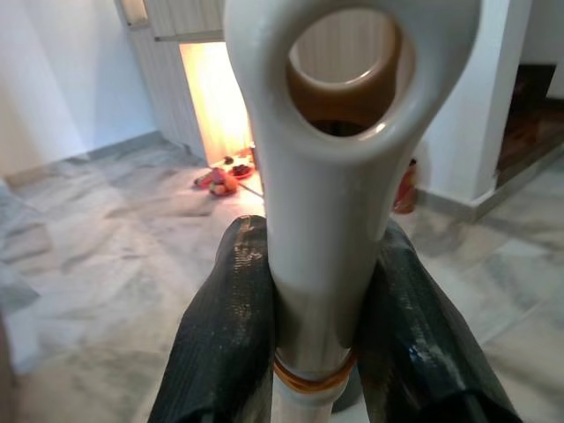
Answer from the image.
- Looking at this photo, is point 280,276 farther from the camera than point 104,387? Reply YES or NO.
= NO
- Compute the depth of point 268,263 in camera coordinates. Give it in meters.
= 0.070
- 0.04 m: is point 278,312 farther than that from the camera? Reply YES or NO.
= YES
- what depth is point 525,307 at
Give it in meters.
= 1.007
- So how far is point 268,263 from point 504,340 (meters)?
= 1.095
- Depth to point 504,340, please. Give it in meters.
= 0.936
